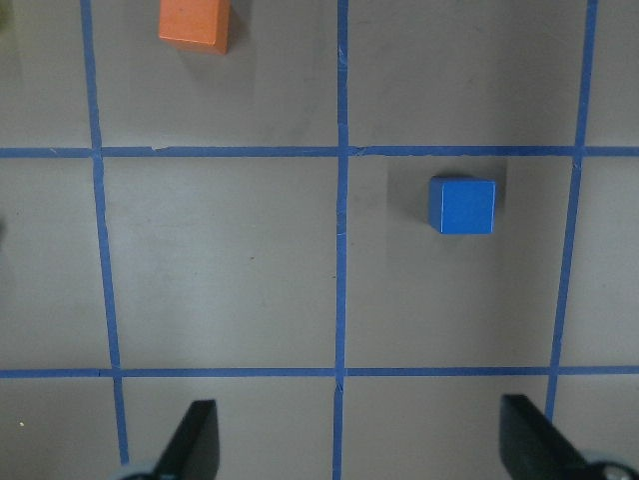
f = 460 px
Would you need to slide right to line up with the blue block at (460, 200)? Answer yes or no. yes
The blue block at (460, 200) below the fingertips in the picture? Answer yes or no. No.
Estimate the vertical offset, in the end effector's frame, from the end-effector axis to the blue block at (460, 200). Shift 0.067 m up.
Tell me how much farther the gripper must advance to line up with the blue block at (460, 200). The blue block at (460, 200) is 0.273 m ahead.
